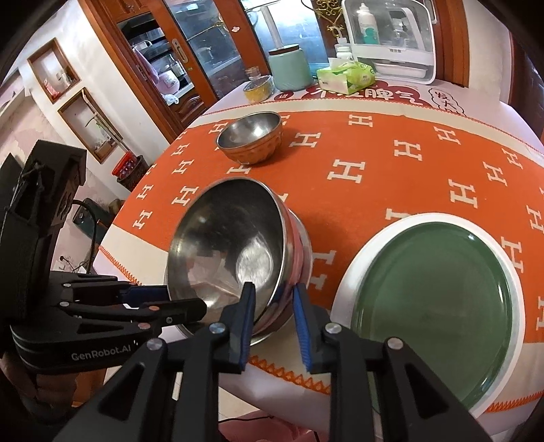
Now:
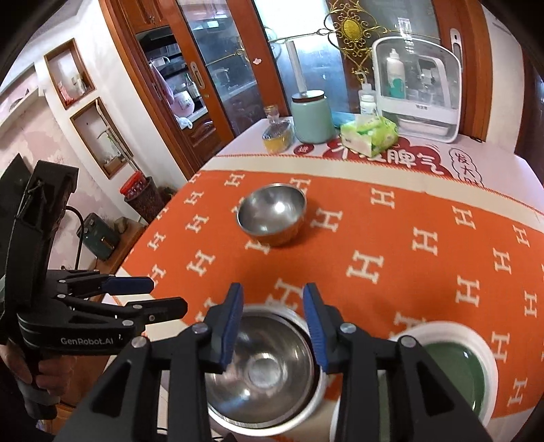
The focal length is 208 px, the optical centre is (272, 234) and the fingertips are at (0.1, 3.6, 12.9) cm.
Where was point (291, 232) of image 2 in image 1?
[268, 146]
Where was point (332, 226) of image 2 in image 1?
[311, 144]
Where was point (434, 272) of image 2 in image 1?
[421, 173]
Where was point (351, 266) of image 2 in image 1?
[331, 171]
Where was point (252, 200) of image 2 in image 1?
[231, 128]
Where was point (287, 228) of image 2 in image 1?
[262, 141]
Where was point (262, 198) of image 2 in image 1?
[241, 125]
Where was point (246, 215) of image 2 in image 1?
[226, 140]
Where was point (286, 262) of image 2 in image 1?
[266, 176]
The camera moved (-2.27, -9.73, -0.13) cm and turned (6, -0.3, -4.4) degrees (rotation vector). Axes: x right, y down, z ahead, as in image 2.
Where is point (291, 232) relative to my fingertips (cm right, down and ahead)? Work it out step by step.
Same point in image 1: (268, 146)
Lens distortion: too large to triangulate
Depth by eye ≈ 29.5 cm
Right of the camera = (x - centre x) * depth / focal length = (291 - 272) * 29.5 / 208 = 2.7 cm
Down from the camera = (y - centre y) * depth / focal length = (232 - 234) * 29.5 / 208 = -0.3 cm
From the fingertips = (right, down, depth) - fingertips = (2.7, -0.3, 29.5) - (0.1, 3.6, 12.9) = (2.6, -3.9, 16.6) cm
If I closed now, would that point be between the fingertips? no
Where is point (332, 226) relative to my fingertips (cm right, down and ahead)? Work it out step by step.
Same point in image 1: (311, 144)
Lens distortion: too large to triangulate
Depth by eye ≈ 33.1 cm
Right of the camera ≈ 9.7 cm
Down from the camera ≈ -1.2 cm
From the fingertips = (right, down, depth) - fingertips = (9.7, -1.2, 33.1) - (0.1, 3.6, 12.9) = (9.6, -4.8, 20.2) cm
If I closed now, would that point be between the fingertips? no
